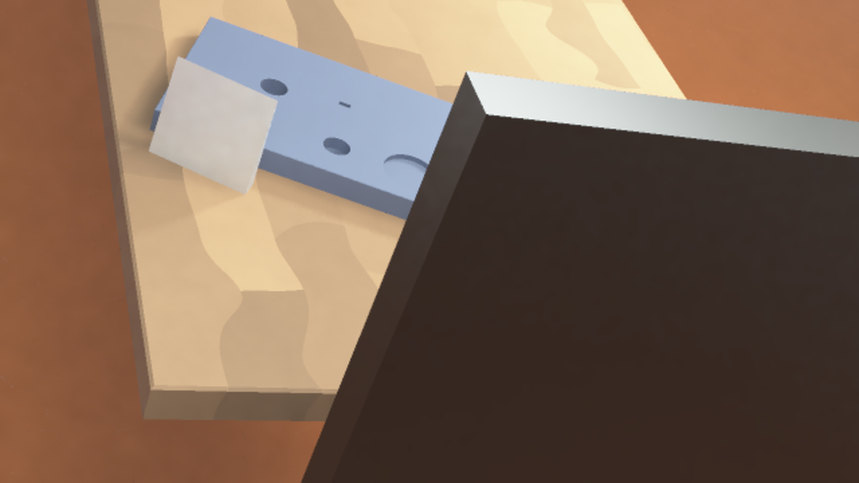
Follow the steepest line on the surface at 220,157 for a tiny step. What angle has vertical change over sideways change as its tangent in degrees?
79°
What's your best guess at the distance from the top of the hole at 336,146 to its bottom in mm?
10 mm
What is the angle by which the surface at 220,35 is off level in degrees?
0°
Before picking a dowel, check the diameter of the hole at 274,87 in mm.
22 mm
